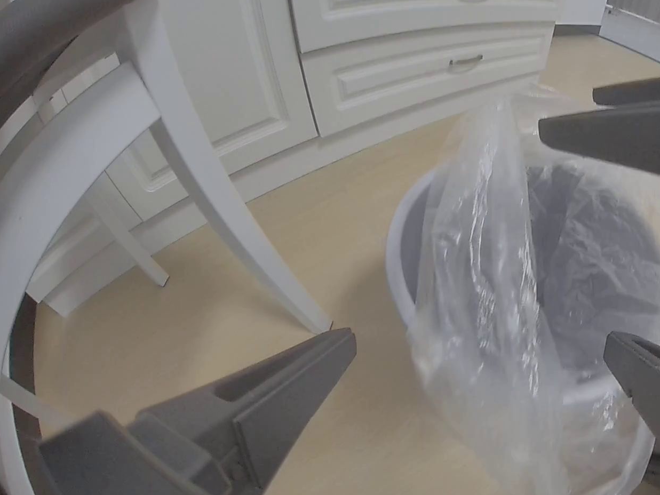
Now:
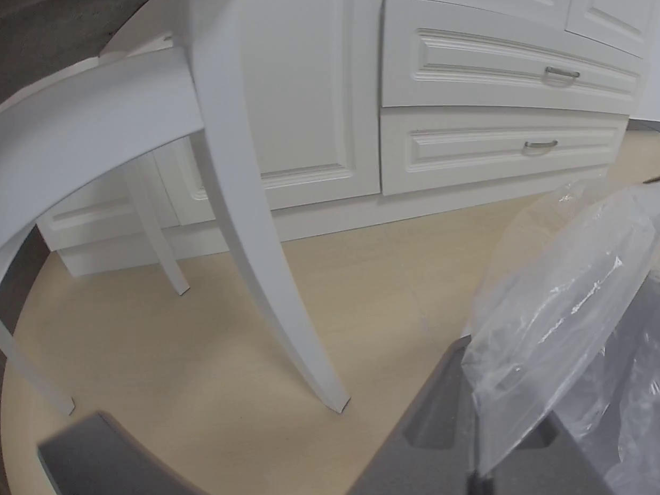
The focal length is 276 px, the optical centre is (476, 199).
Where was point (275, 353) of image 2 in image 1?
[261, 304]
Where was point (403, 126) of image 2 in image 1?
[326, 67]
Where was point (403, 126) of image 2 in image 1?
[325, 67]
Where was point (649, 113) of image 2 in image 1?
[577, 17]
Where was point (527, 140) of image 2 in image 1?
[452, 58]
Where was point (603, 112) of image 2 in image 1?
[527, 21]
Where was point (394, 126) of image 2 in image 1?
[317, 69]
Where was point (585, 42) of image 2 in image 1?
out of view
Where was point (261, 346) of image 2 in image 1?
[247, 302]
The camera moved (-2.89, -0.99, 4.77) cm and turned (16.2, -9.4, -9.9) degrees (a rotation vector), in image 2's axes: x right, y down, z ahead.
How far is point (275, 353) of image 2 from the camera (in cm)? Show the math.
Match in image 1: (261, 304)
Lens distortion: too large to triangulate
Depth ≈ 30.4 cm
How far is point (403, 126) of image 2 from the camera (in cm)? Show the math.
Match in image 1: (325, 67)
Lens distortion: too large to triangulate
Depth ≈ 49.1 cm
